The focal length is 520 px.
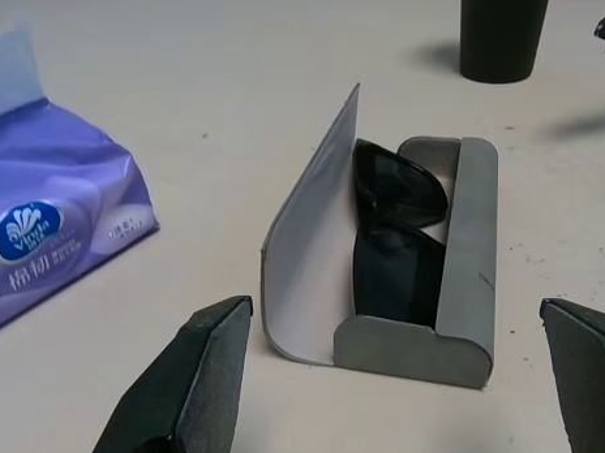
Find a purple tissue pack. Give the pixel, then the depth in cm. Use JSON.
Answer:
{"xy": [22, 227], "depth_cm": 21.9}

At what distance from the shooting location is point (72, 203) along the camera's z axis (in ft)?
0.767

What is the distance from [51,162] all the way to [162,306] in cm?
8.1

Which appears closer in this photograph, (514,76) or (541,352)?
(541,352)

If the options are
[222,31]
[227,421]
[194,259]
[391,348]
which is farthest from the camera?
[222,31]

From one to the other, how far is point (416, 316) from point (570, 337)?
0.274ft

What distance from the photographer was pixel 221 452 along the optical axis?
0.094m

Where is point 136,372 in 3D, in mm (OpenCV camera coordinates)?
(-64, 57, 200)

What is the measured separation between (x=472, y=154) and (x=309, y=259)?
0.107 m

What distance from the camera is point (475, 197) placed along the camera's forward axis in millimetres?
232

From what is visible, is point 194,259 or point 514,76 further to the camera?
point 514,76

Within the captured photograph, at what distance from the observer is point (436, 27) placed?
0.552 m

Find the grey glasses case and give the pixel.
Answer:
(468,254)

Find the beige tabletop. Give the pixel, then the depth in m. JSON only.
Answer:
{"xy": [192, 91], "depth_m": 0.453}

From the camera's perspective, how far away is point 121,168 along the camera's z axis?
250 millimetres

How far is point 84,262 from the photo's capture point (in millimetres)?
248

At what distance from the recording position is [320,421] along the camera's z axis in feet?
0.565

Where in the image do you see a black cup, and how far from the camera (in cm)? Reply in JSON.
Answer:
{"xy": [503, 14], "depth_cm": 37.5}

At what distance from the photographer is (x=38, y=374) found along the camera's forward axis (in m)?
0.205

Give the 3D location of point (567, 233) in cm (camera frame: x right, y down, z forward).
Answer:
(13.1, 0.3, 24.0)

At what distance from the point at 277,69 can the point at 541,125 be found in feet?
0.798
